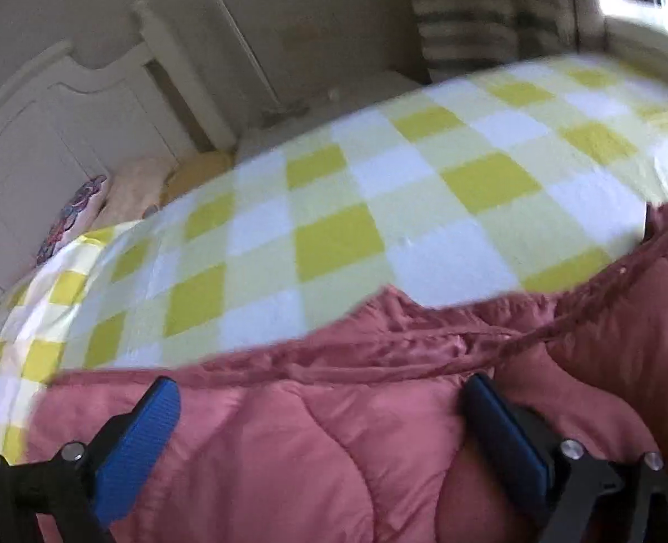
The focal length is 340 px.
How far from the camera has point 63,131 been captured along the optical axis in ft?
2.619

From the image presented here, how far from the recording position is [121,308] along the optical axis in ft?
0.945

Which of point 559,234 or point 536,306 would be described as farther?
point 559,234

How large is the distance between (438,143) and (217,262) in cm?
21.3

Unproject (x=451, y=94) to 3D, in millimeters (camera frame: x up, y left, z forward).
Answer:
(201, -134, 338)

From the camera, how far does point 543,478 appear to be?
58 millimetres

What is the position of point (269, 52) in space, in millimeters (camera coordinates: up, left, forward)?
(675, 192, 889)

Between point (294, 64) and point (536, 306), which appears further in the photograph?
point (294, 64)

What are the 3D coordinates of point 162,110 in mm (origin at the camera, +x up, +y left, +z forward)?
(514, 532, 900)

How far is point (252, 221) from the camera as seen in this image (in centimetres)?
29.5

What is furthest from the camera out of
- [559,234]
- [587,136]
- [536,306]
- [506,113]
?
[506,113]

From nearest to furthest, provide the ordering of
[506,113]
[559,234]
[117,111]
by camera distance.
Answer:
1. [559,234]
2. [506,113]
3. [117,111]

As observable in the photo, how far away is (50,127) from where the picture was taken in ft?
2.523

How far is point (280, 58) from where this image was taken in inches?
35.88

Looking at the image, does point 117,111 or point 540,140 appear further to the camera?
point 117,111

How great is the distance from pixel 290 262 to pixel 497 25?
0.773m

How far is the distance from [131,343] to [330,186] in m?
0.215

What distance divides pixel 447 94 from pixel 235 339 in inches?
13.37

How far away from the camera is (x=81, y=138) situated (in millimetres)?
840

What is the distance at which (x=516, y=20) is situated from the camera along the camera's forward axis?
1.627ft

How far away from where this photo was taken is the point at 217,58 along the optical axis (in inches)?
34.08

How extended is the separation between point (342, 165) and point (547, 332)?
232 millimetres

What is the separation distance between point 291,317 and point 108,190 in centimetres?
96.3
